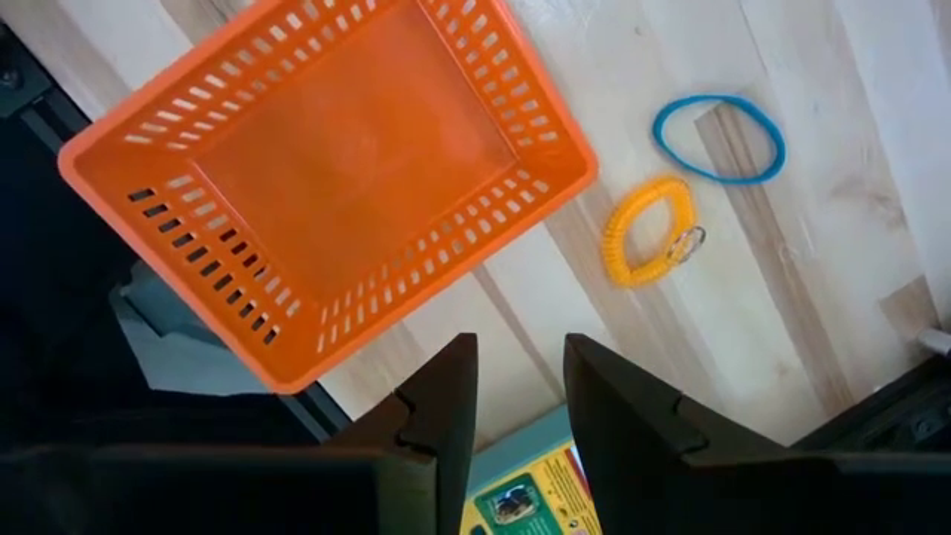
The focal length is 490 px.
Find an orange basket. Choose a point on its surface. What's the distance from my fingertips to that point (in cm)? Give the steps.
Where the fingertips would meet: at (524, 351), depth ≈ 10.9 cm
Orange basket: at (329, 177), depth ≈ 22.3 cm
Forward = object depth - fingertip depth = 22.3 - 10.9 = 11.4 cm
Right of the fingertips ≈ -7.9 cm
Down from the fingertips ≈ -6.1 cm
Straight-line distance = √(forward² + right² + down²) = √(11.4² + (-7.9)² + (-6.1)²) = 15.2 cm
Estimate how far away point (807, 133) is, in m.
0.251
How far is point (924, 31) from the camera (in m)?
0.245
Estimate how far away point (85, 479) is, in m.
0.035
